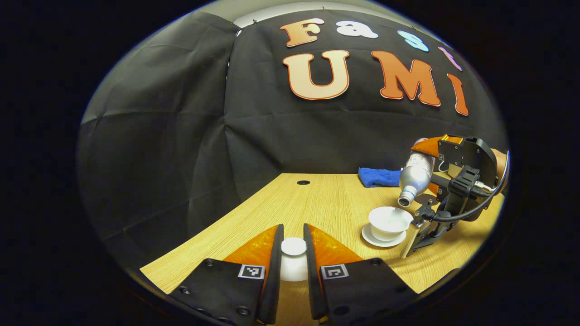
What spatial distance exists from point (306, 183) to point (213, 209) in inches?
17.35

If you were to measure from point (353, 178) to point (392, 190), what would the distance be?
214mm

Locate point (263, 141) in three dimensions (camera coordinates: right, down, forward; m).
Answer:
(-0.128, -0.137, 0.688)

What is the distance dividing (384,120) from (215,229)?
2.439ft

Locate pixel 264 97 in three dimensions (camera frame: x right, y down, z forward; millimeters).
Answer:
(-122, -377, 621)

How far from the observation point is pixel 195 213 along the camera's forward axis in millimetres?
465

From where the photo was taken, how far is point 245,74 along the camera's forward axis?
58.5 centimetres

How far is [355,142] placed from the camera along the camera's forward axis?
0.60 metres

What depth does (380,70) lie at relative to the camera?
42.4 centimetres

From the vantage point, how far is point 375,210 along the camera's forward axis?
22.4 cm

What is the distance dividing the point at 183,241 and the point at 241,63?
1.00 m

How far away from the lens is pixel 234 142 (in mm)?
680

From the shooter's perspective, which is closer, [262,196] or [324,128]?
[262,196]

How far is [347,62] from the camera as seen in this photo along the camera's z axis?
467mm

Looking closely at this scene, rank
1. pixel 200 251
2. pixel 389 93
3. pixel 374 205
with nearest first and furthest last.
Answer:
pixel 200 251, pixel 374 205, pixel 389 93

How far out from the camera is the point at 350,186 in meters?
0.52

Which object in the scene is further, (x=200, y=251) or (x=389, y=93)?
(x=389, y=93)

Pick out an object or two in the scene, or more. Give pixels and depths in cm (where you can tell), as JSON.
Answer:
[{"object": "wooden table", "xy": [326, 203], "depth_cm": 39.1}, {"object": "folded blue cloth", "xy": [378, 177], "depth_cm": 48.1}, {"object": "small white teacup lid", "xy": [294, 258], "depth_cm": 8.6}, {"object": "silver water bottle", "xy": [414, 176]}]
